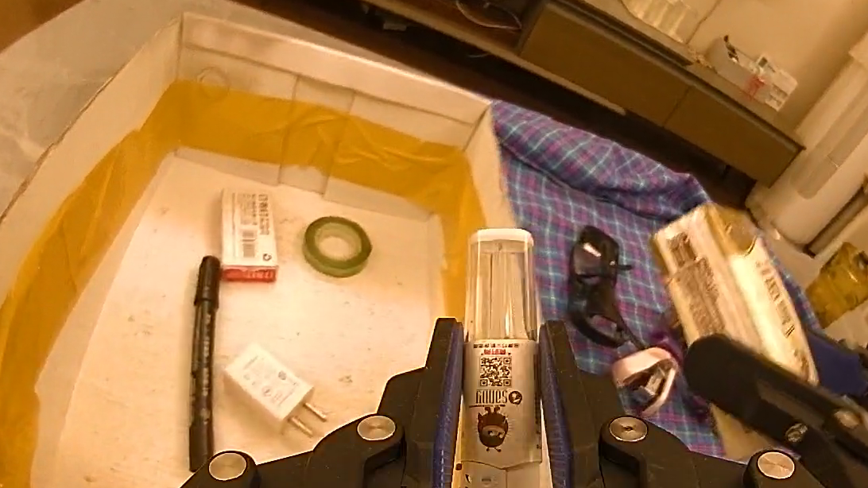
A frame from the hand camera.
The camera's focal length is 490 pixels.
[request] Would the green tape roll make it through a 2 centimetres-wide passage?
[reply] no
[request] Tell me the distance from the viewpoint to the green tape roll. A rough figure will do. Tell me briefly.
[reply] Somewhere near 33 centimetres.
